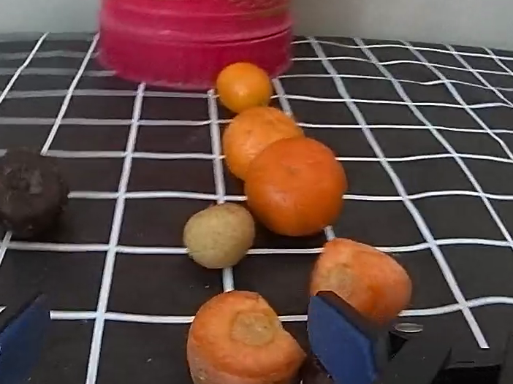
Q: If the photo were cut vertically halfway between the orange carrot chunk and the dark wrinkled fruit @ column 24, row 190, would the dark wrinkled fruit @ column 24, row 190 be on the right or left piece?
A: left
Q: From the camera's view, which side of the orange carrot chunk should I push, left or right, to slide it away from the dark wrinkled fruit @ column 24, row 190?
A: left
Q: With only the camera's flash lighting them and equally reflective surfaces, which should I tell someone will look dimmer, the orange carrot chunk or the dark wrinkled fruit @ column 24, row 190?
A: the dark wrinkled fruit
